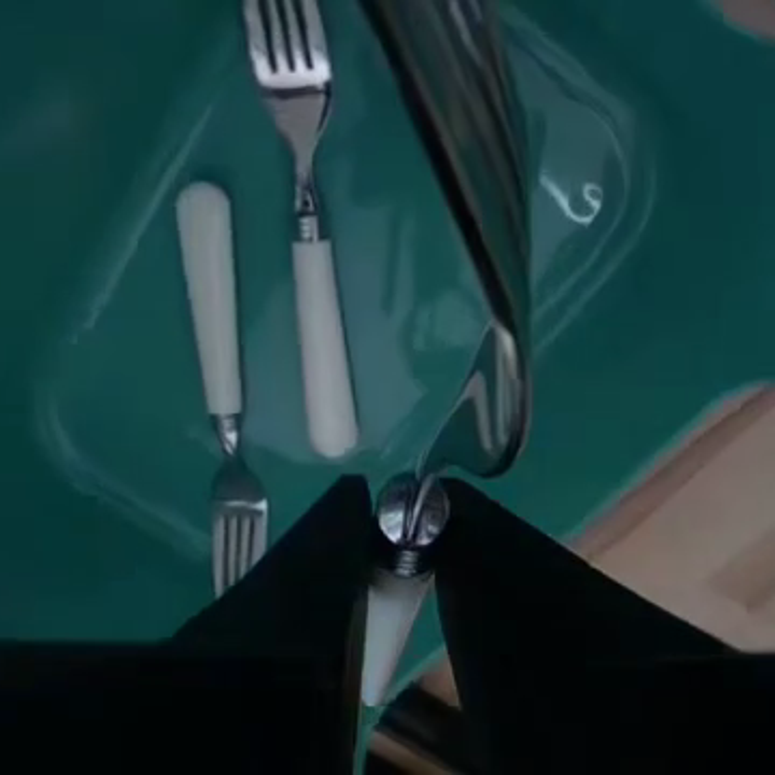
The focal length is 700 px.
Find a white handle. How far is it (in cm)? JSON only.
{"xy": [332, 423], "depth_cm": 26.6}
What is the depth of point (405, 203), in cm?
23.5
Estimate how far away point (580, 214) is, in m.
0.230
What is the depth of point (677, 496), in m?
0.279
